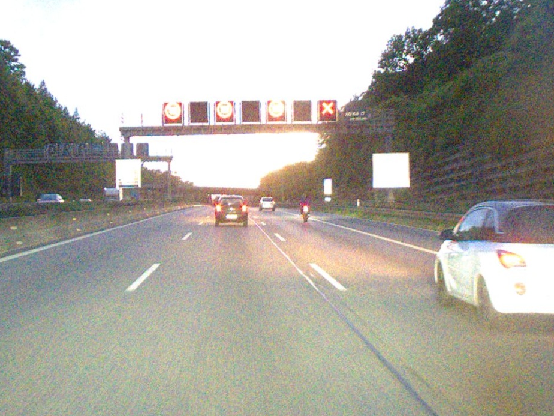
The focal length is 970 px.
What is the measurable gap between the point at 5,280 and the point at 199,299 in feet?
15.9

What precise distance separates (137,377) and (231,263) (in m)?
13.9

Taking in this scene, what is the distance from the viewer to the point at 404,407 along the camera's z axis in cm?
718

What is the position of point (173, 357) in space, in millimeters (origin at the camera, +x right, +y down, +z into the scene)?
(-991, 1357, 9243)

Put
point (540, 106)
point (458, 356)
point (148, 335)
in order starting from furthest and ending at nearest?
point (540, 106) > point (148, 335) > point (458, 356)

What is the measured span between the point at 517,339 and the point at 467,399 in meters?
2.92

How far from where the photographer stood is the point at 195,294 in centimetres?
1509

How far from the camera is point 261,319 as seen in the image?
12221mm

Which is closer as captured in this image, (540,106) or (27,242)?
(27,242)

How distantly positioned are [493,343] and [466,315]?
205 cm

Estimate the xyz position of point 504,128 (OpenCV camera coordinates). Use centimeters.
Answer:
(1217, -408, 5215)

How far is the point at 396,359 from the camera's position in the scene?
938cm

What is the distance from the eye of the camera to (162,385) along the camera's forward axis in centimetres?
788

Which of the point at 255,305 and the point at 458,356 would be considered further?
the point at 255,305

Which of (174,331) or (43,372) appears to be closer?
(43,372)

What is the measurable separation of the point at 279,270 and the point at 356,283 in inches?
118

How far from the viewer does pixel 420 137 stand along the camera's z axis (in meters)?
76.9

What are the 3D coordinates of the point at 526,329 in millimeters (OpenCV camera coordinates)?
(2545, 1182, 9956)

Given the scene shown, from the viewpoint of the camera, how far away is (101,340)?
1036 centimetres

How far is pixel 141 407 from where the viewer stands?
706cm

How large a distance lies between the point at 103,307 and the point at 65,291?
8.36 ft

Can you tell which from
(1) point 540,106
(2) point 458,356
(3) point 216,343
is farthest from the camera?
(1) point 540,106

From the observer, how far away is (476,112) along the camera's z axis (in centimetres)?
6075
